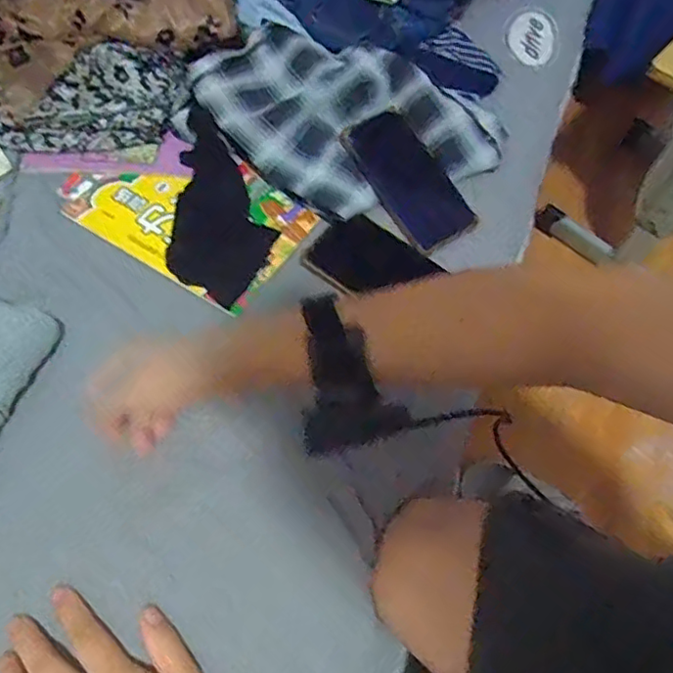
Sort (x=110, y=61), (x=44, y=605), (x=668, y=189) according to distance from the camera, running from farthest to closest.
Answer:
(x=668, y=189), (x=110, y=61), (x=44, y=605)

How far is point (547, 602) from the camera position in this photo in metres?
0.40

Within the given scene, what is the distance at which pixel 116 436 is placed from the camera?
451 mm

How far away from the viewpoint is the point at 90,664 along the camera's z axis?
39.3 centimetres

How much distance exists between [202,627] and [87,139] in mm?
473

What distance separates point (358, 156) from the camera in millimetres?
597

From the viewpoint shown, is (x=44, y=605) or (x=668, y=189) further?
(x=668, y=189)

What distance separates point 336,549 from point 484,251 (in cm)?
32.7

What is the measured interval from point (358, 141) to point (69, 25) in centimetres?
30.4

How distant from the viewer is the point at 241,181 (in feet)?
1.92

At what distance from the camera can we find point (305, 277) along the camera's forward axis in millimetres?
544

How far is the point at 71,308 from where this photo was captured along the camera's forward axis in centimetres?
52.2

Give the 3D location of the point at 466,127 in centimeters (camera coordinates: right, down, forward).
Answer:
(13.3, -21.4, 61.0)

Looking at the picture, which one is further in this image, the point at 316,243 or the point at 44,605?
the point at 316,243

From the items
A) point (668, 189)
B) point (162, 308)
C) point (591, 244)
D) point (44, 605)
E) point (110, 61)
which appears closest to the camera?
point (44, 605)

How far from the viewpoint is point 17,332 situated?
468mm

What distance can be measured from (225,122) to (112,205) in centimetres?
13.8

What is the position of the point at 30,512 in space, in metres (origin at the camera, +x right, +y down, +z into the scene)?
(-0.227, 0.130, 0.442)

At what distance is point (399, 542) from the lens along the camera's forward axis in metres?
0.46

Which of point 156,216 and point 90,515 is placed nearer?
point 90,515

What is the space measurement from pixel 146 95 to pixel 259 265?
0.24 m

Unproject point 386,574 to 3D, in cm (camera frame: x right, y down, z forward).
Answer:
(3.8, 18.0, 44.9)

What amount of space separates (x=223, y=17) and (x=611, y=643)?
0.66 m
